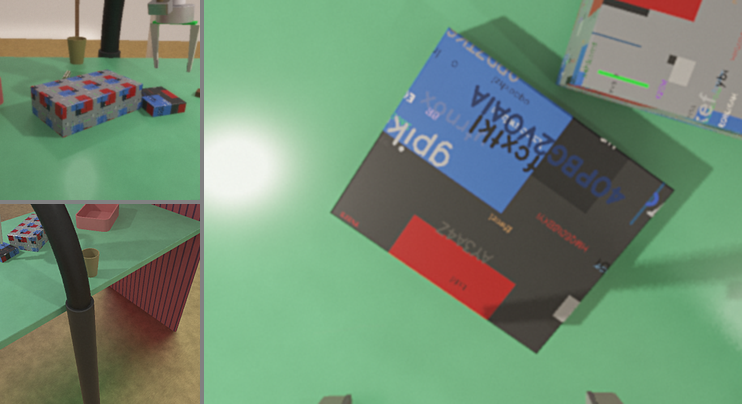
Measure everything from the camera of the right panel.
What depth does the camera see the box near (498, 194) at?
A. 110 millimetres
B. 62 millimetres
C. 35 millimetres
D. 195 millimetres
D

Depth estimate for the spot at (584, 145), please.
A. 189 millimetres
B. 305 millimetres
A

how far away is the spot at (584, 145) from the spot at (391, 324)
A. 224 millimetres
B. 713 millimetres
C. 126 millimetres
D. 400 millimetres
C

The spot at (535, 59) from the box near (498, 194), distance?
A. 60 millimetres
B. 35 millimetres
A

